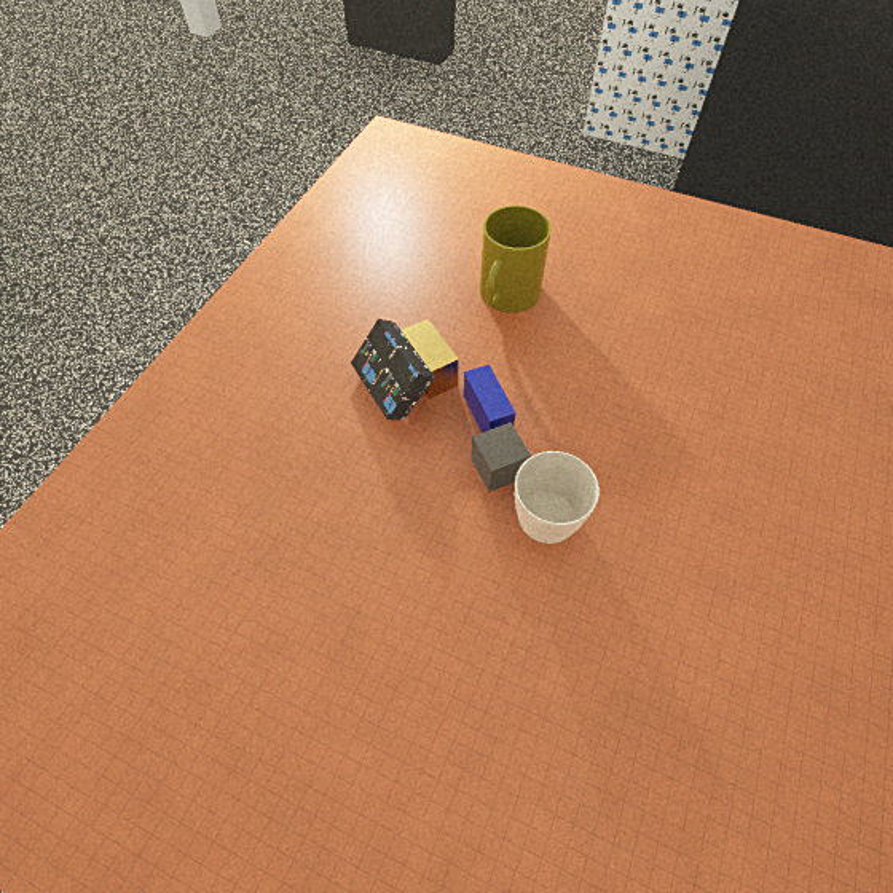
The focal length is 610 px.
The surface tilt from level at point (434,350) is 0°.
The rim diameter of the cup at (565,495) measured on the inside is 8.5 cm.
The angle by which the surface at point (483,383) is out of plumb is 90°.
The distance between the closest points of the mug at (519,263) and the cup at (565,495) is 26.0 cm.
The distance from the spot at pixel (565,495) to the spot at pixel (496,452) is 9.8 cm.
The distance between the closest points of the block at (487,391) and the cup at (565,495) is 7.5 cm.
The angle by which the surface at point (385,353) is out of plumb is 39°.
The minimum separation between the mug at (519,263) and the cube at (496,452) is 19.9 cm.
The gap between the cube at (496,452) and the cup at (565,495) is 1.4 cm.
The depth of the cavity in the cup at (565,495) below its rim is 7.3 cm.
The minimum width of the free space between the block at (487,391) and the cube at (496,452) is 1.0 cm.
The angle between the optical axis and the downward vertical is 32°.
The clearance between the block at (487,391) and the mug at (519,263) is 11.0 cm.
